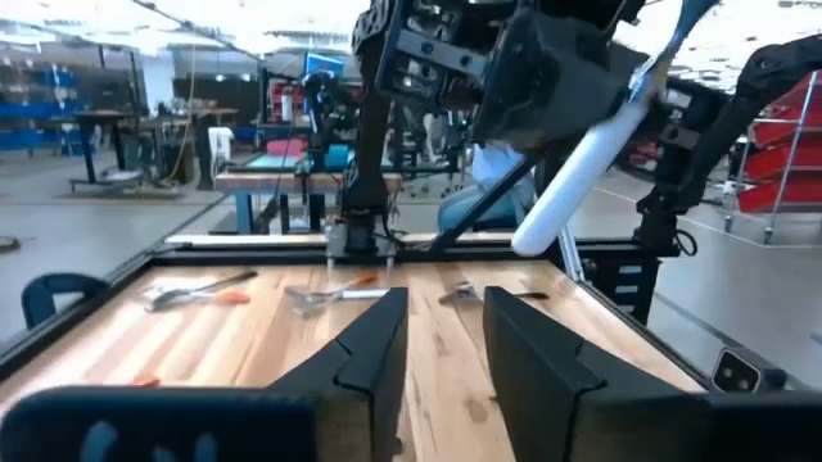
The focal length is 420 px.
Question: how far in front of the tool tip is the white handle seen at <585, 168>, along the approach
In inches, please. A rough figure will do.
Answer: 3

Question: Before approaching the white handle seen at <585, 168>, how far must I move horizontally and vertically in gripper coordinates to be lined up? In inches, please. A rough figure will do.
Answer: right: 2, up: 1

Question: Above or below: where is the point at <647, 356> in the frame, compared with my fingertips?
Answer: below

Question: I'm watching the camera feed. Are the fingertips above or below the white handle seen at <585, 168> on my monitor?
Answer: below

